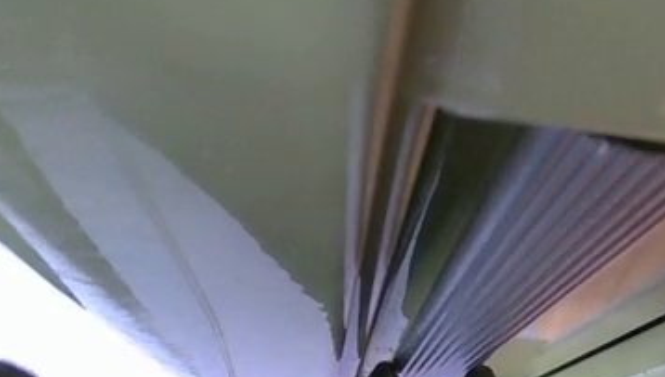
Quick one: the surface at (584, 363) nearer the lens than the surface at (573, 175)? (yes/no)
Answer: No
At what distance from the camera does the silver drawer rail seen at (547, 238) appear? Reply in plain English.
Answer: Looks like 8.9 centimeters.
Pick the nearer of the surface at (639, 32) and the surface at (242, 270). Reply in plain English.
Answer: It looks like the surface at (639, 32) is nearer.
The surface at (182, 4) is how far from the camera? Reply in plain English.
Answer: Looks like 5.5 centimeters.
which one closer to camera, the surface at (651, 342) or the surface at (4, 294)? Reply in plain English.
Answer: The surface at (651, 342), by the look of it.
